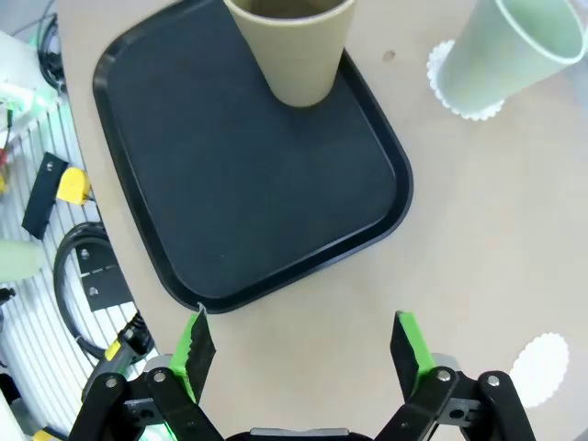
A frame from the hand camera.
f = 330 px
Is it the spot at (354, 147) or the spot at (71, 383) that's farther from the camera?
the spot at (71, 383)
Please tell me the depth of the spot at (231, 405) as seen from the camera. Measure in inches. No need to be exact. Spell it out.
thirteen inches
The spot at (231, 405) to the spot at (115, 347), how far in inches? No need to be exact. Spell it out.
nine inches
I'm trying to tell which is farther from the camera, the spot at (580, 297) or the spot at (115, 347).
the spot at (115, 347)
Which of the two, the spot at (507, 275) or the spot at (519, 421), is further from the camera?
the spot at (507, 275)
Distance from the spot at (519, 421) to the spot at (580, 297) in inches? No need to be exact. Spell it out.
fifteen inches
I want to know how far the spot at (507, 275) is from the spot at (354, 147). Measure in inches. No need to be exact. Spell it out.
eight inches
